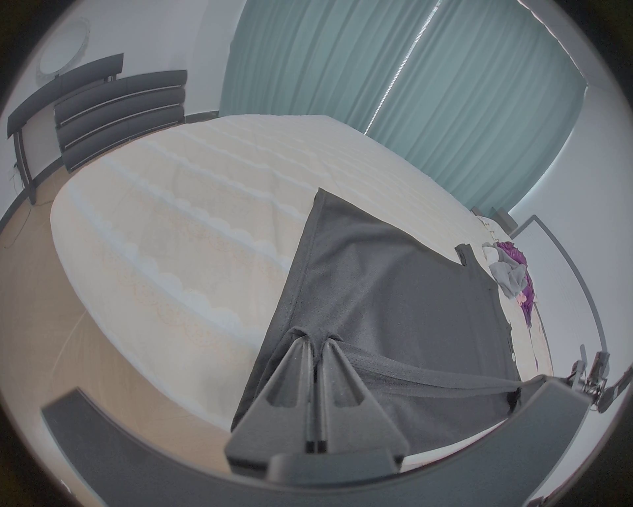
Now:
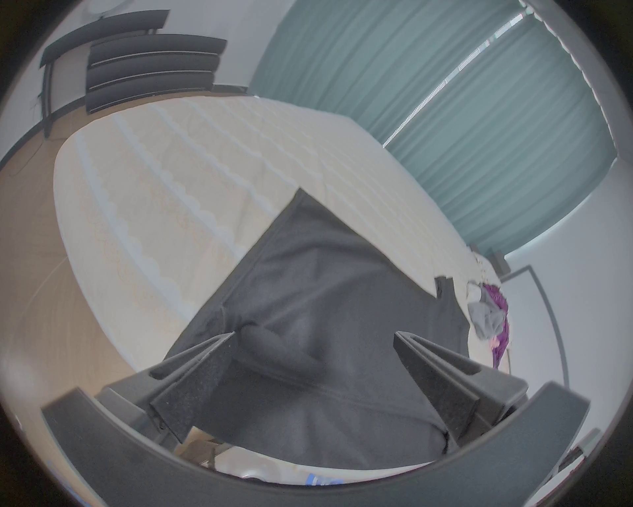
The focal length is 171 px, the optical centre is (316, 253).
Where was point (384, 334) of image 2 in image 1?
[433, 311]
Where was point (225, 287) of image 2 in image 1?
[285, 302]
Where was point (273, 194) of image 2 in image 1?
[295, 200]
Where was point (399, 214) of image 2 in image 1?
[405, 195]
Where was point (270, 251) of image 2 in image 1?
[314, 255]
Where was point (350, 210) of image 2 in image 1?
[365, 201]
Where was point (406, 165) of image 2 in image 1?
[391, 148]
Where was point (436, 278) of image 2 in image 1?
[456, 248]
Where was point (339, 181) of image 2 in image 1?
[345, 176]
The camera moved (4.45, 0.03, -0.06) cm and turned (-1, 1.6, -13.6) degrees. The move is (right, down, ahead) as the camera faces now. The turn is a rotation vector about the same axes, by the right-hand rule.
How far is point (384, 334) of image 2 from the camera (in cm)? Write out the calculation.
In image 1: (433, 311)
Lens distortion: too large to triangulate
Estimated depth ≈ 21.5 cm
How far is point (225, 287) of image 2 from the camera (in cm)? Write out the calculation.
In image 1: (285, 302)
Lens distortion: too large to triangulate
Estimated depth ≈ 14.8 cm
